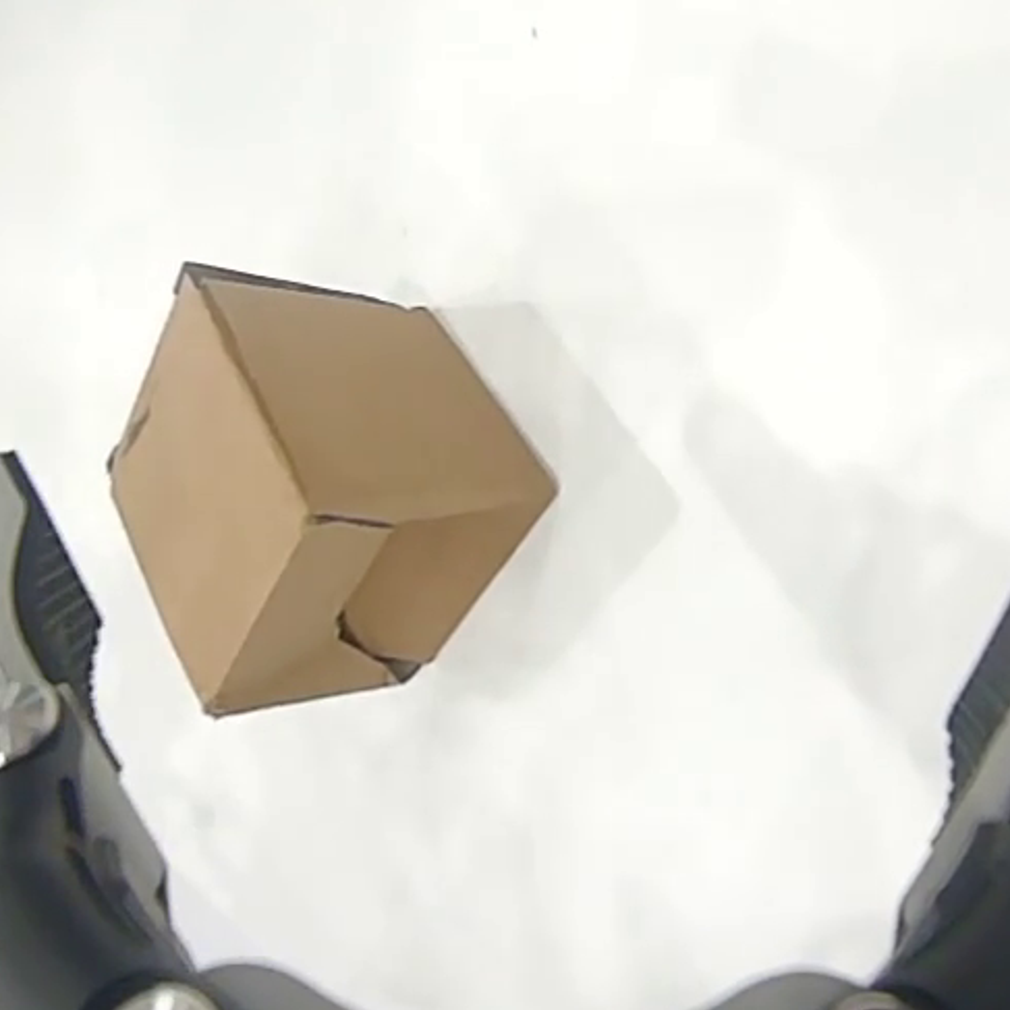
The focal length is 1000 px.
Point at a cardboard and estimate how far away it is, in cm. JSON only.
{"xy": [318, 484], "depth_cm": 22.6}
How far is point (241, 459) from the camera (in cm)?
23.7
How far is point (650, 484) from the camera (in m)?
0.253
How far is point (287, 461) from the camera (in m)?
0.226
